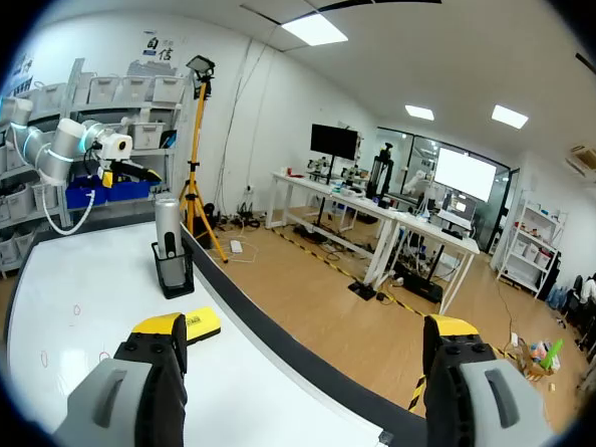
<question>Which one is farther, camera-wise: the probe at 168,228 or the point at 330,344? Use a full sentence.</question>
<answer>Comparing how far the probe at 168,228 and the point at 330,344 are from the camera, the farther is the point at 330,344.</answer>
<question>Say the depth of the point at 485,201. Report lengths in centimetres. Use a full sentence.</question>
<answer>In this image, the depth of the point at 485,201 is roughly 134.9 centimetres.</answer>
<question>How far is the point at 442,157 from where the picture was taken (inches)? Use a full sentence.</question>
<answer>Seen from the camera, the point at 442,157 lies at a depth of 63.7 inches.</answer>
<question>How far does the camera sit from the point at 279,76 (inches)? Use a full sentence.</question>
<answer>Relative to the camera, the point at 279,76 sits at a depth of 104.7 inches.</answer>
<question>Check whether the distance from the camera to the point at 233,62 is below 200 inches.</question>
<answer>yes</answer>
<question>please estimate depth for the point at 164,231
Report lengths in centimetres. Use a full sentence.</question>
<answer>Looking through the camera, the point at 164,231 is about 33.8 centimetres away.</answer>
